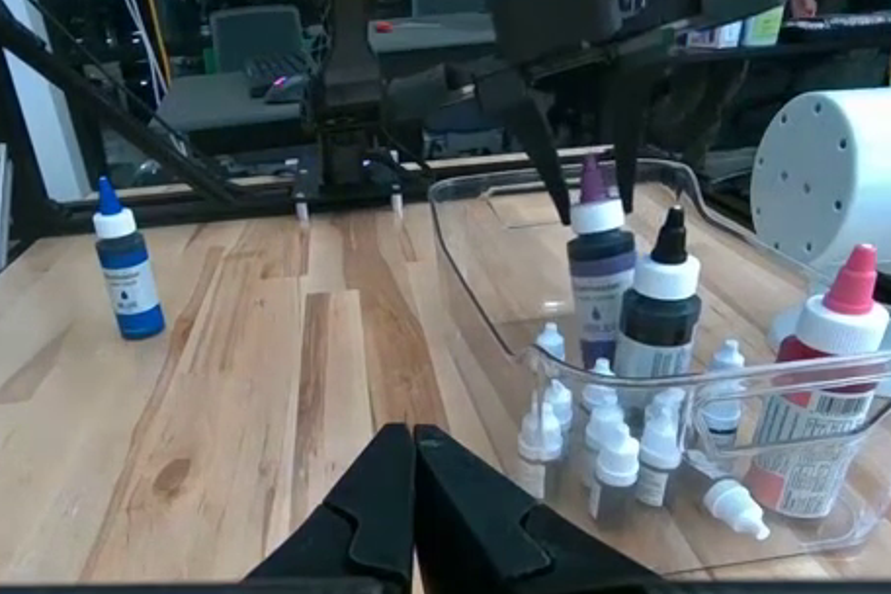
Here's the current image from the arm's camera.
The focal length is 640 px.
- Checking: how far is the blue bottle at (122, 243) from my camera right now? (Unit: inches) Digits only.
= 17.8
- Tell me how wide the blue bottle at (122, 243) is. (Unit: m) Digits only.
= 0.033
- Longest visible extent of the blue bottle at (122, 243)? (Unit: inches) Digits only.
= 4.7
